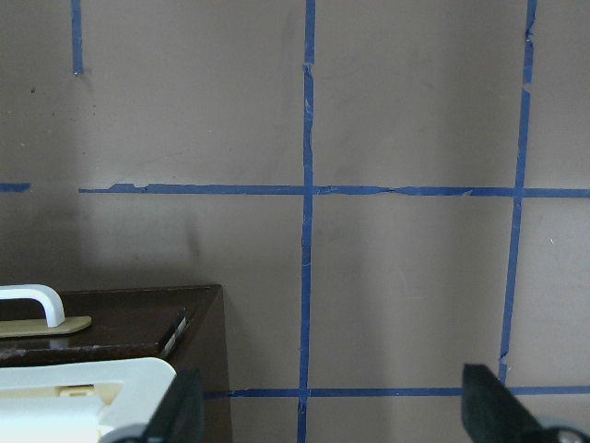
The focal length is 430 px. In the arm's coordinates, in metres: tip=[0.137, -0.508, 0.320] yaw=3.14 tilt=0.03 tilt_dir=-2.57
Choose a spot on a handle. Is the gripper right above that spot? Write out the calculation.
Handle: at (40, 293)
Where the gripper would land: (302, 251)
Gap right in the image ~ -0.224 m
Gap up in the image ~ -0.012 m
Image right, in the arm's axes = (cos(yaw), sin(yaw)) = (cos(3.14), sin(3.14)) = (-1.000, 0.002)
Image up, in the arm's axes = (-sin(yaw), cos(yaw)) = (-0.002, -1.000)
Move = gap right * image right + gap up * image up = -0.224 * (-1.000, 0.002) + (-0.012) * (-0.002, -1.000) = (0.224, 0.012) m
Target = tip + move = (0.137, -0.508) + (0.224, 0.012) = (0.361, -0.496) m
Distance to move = sqrt(0.224**2 + 0.012**2) = 0.224 m
Lined up (within 0.02 m)? 0.224 >= 0.02, so no
